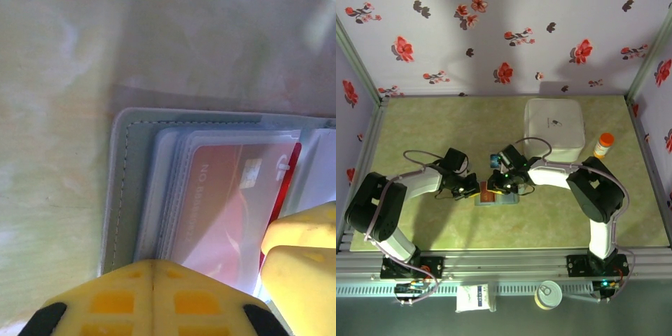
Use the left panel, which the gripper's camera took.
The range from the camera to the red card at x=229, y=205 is 99 millimetres.
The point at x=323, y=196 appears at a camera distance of 146 millimetres.
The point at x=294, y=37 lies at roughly 105 millimetres from the camera.
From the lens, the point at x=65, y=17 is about 60 millimetres away.
